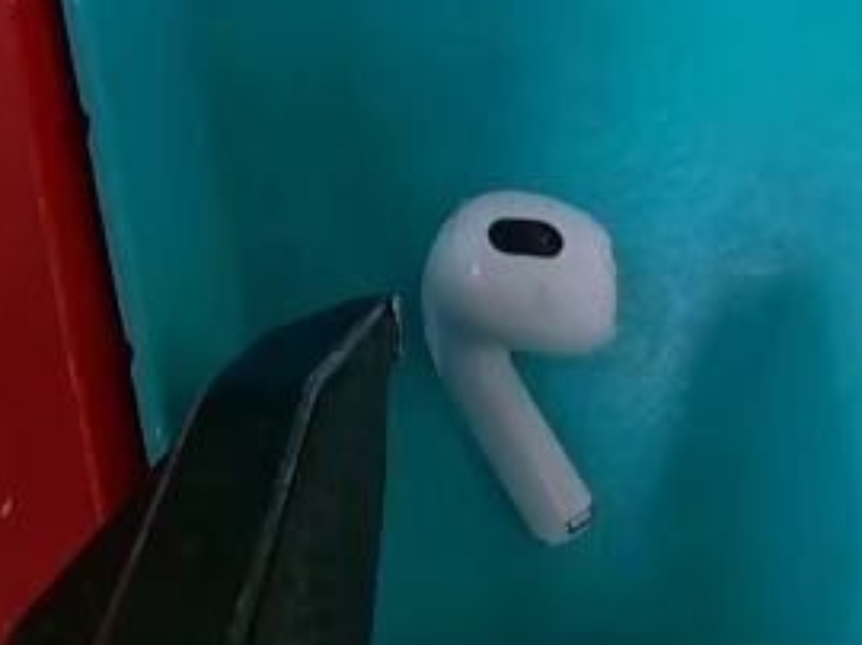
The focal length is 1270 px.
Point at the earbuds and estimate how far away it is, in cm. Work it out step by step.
Pixel: (515, 320)
Endpoints: (518, 193), (518, 512)
Size in the image = 512 - 193 = 319 px
Real size ≈ 2.9 cm
Distance = focal length * real size / size in the image = 1270 * 2.9 / 319 = 11.5 cm
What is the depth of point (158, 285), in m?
0.100
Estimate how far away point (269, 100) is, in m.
0.127
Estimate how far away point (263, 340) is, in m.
0.090
